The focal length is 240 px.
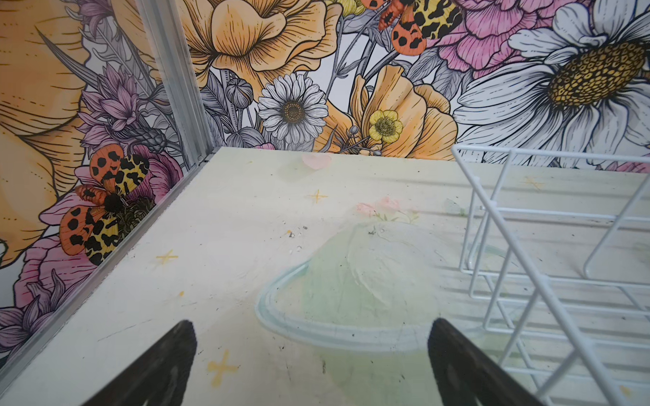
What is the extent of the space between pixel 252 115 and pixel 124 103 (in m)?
0.193

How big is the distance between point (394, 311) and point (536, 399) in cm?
16.6

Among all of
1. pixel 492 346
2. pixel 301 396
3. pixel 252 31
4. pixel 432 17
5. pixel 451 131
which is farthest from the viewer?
pixel 451 131

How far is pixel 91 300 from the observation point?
21.8 centimetres

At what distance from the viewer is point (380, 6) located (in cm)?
33.6

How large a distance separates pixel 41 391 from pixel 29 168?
0.188 metres

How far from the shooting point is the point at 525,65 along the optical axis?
36.2 centimetres

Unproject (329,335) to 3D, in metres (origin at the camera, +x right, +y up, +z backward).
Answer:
(0.003, -0.104, -0.205)

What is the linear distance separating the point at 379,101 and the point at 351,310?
0.322 meters

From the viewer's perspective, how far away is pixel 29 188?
0.725 feet

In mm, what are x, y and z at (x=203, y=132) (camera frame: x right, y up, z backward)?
(-241, 130, -460)

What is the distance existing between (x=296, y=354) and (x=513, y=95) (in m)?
0.456

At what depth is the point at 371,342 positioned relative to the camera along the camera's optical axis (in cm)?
20.2

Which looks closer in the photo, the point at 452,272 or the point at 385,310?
the point at 385,310

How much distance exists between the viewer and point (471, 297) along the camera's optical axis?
236 mm

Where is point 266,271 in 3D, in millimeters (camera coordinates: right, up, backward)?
(-62, -66, -250)

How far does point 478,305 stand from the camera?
231mm

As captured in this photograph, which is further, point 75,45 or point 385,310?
point 75,45

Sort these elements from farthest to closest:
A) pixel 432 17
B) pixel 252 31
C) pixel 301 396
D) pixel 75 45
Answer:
pixel 252 31 → pixel 432 17 → pixel 75 45 → pixel 301 396

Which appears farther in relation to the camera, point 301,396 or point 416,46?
point 416,46

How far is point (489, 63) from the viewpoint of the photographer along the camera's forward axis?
1.194 feet

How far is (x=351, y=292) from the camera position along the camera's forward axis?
235mm

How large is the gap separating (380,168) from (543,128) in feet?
0.891
